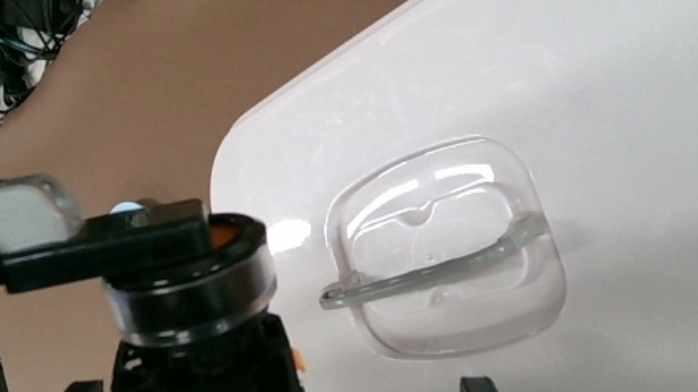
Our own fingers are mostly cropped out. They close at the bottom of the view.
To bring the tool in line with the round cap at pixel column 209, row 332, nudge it left.
